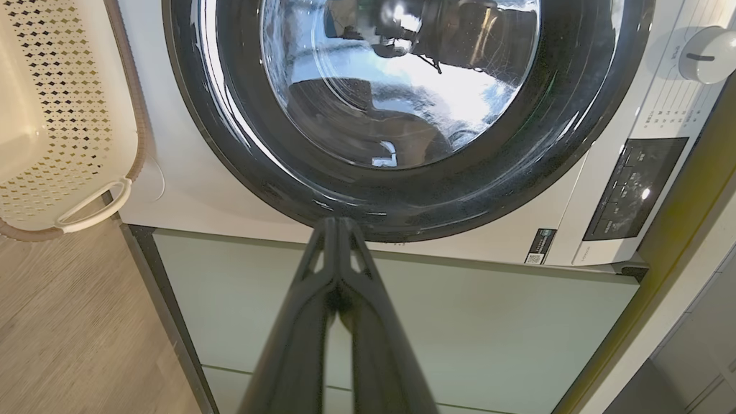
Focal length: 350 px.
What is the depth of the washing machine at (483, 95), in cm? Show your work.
Actual size: about 68.0 cm
Edge pixels: (145, 95), (718, 95)
Apparent size = 718 - 145 = 573 px
Distance = focal length * actual size / apparent size = 350 * 68.0 / 573 = 41.5 cm
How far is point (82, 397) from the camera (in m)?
0.563
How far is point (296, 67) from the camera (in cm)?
42.0
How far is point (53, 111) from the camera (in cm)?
45.6
